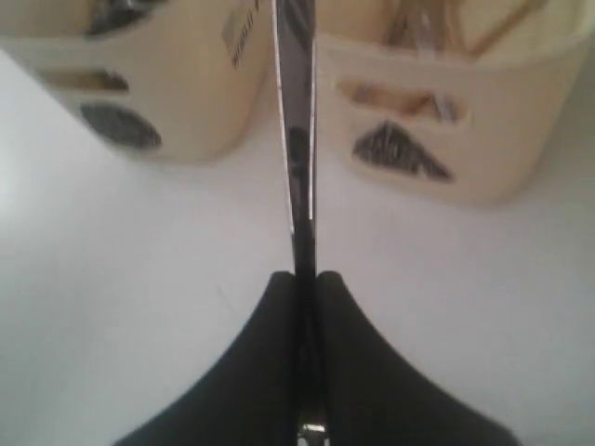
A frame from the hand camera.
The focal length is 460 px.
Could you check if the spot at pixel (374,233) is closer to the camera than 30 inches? yes
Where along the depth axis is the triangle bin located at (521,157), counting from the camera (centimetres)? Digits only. 29.5
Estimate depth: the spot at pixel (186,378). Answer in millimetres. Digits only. 324
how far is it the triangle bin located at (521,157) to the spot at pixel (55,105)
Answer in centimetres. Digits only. 48.8
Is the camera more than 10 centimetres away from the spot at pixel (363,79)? yes
